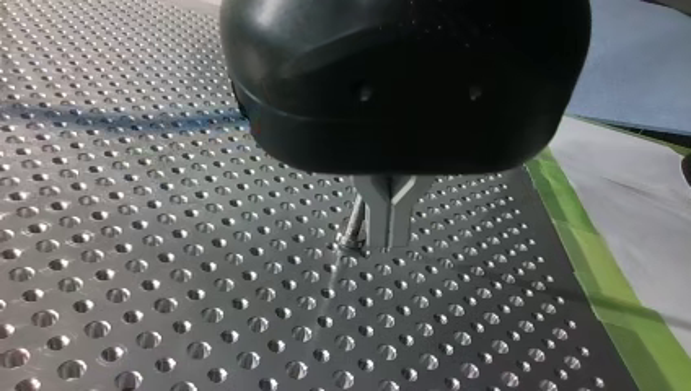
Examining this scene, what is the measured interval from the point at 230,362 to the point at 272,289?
49 millimetres

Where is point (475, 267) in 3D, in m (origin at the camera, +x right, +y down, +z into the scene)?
(0.076, 0.035, 0.305)

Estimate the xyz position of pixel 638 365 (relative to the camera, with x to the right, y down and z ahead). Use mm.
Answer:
(154, 83, 267)

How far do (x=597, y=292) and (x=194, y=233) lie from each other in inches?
9.85

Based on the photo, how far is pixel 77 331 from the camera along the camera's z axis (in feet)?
0.63

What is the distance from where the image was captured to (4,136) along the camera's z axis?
285mm

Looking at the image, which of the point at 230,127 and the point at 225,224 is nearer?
the point at 225,224

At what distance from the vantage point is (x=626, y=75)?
0.81 meters

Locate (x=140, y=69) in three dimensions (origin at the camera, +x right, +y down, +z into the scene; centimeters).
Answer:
(-17.6, -11.9, 41.6)

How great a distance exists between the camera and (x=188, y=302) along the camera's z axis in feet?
0.72

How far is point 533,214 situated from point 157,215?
276 mm

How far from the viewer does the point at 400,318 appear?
0.25 meters

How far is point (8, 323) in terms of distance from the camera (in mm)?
186

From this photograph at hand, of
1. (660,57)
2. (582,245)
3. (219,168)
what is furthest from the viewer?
(660,57)

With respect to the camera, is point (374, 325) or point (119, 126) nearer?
point (374, 325)

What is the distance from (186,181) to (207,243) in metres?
0.06

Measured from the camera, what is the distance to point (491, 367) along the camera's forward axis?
0.24 metres

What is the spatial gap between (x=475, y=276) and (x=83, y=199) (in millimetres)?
221

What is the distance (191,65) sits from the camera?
0.45m

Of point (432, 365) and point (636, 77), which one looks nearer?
point (432, 365)

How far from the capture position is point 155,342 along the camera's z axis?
0.20 meters

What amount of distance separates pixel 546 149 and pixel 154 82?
0.39 metres

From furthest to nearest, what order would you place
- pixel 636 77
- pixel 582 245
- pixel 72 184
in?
1. pixel 636 77
2. pixel 582 245
3. pixel 72 184
